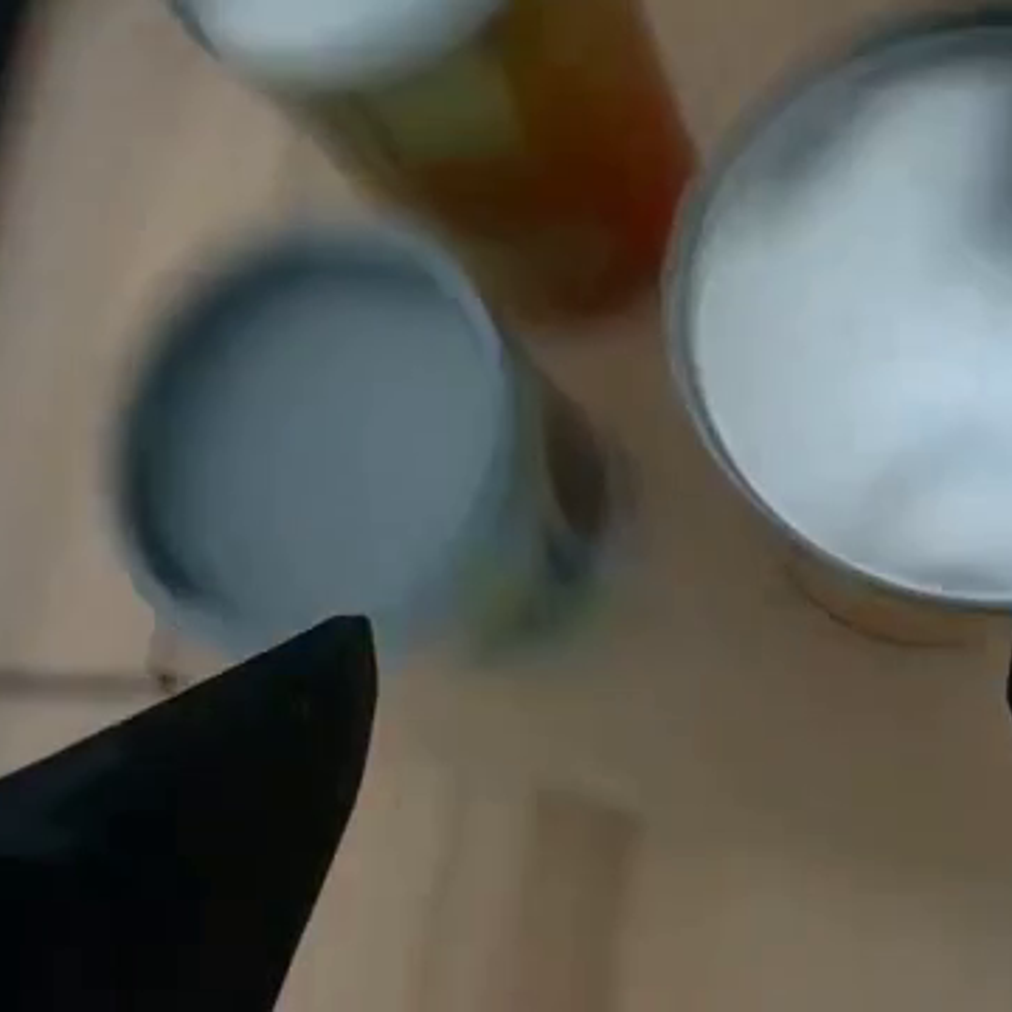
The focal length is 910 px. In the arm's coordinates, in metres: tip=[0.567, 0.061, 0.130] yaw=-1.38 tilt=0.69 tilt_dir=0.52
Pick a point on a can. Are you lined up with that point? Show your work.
Can: pixel (487, 108)
Where the gripper would land if lowered straight down: (794, 727)
Offset right in the image ≈ -0.035 m
Offset up in the image ≈ 0.093 m
Image right, in the arm's axes = (cos(yaw), sin(yaw)) = (cos(-1.38), sin(-1.38)) = (0.190, -0.982)
Image up, in the arm's axes = (-sin(yaw), cos(yaw)) = (0.982, 0.190)
Move = offset right × image right + offset up × image up = -0.035 × (0.190, -0.982) + 0.093 × (0.982, 0.190) = (0.085, 0.052) m
Goal = tip + move = (0.567, 0.061) + (0.085, 0.052) = (0.652, 0.113) m
Length of the move = √(0.085² + 0.052²) = 0.100 m
Lined up (within 0.02 m)? 0.100 ≥ 0.02, so no
